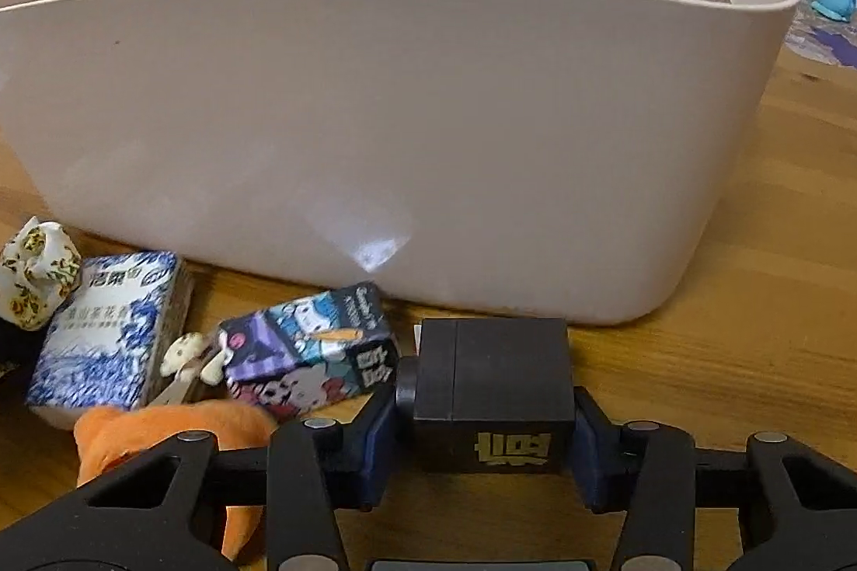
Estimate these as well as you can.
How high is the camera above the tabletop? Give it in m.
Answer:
It's 0.154 meters up.
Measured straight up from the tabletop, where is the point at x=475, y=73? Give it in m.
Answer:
Its height is 0.096 meters.
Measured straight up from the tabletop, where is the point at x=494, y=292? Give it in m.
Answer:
It's 0.021 meters up.
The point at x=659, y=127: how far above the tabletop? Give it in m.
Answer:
Its height is 0.088 meters.
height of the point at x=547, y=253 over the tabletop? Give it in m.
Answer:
It's 0.042 meters up.
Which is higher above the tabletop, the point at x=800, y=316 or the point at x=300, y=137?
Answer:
The point at x=300, y=137 is higher.
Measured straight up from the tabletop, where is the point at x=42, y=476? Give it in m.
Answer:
It's 0.000 meters up.
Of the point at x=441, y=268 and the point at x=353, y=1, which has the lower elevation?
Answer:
It's the point at x=441, y=268.
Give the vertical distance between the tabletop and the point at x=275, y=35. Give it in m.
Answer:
Its height is 0.104 meters.
